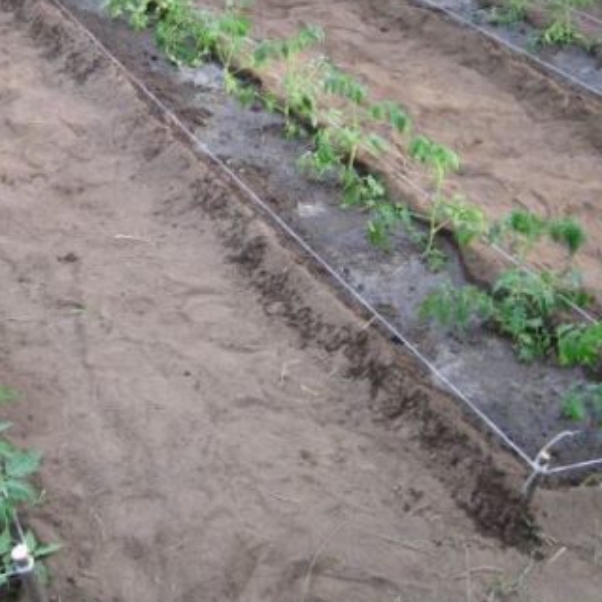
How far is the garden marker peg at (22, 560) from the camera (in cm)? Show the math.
Endpoints: (22, 542), (22, 574)
True size ~ 7.2 cm
Size in pixels = 574 - 542 = 32 px
Focal length ~ 1170 px
Depth = focal length * true size / size in pixels = 1170 * 7.2 / 32 = 263.2 cm
